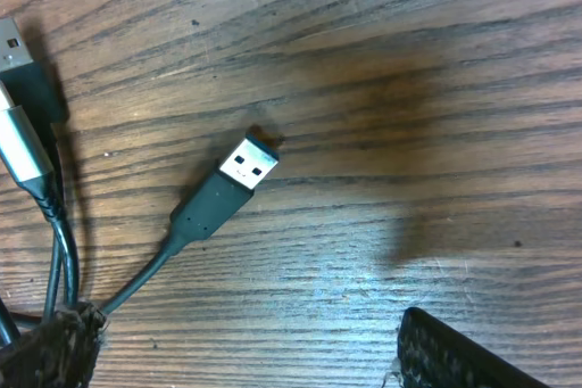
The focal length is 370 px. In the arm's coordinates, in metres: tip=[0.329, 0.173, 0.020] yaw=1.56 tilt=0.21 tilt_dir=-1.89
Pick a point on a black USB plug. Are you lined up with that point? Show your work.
Black USB plug: pixel (248, 166)
Going straight down, the gripper lands at: (271, 267)
Offset right in the image ≈ -0.006 m
Offset up in the image ≈ 0.036 m
Image right, in the arm's axes = (cos(yaw), sin(yaw)) = (cos(1.56), sin(1.56)) = (0.011, 1.000)
Image up, in the arm's axes = (-sin(yaw), cos(yaw)) = (-1.000, 0.011)
Move = offset right * image right + offset up * image up = -0.006 * (0.011, 1.000) + 0.036 * (-1.000, 0.011) = (-0.036, -0.006) m
Target = tip + move = (0.329, 0.173) + (-0.036, -0.006) = (0.293, 0.167) m
Distance to move = sqrt((-0.036)^2 + (-0.006)^2) = 0.036 m
Lined up (within 0.02 m)? 0.036 >= 0.02, so no
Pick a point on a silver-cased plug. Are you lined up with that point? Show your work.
Silver-cased plug: pixel (8, 130)
Going straight down, the gripper lands at: (271, 267)
Offset right in the image ≈ -0.075 m
Offset up in the image ≈ 0.045 m
Image right, in the arm's axes = (cos(yaw), sin(yaw)) = (cos(1.56), sin(1.56)) = (0.011, 1.000)
Image up, in the arm's axes = (-sin(yaw), cos(yaw)) = (-1.000, 0.011)
Move = offset right * image right + offset up * image up = -0.075 * (0.011, 1.000) + 0.045 * (-1.000, 0.011) = (-0.046, -0.075) m
Target = tip + move = (0.329, 0.173) + (-0.046, -0.075) = (0.283, 0.098) m
Distance to move = sqrt((-0.046)^2 + (-0.075)^2) = 0.088 m
Lined up (within 0.02 m)? 0.088 >= 0.02, so no
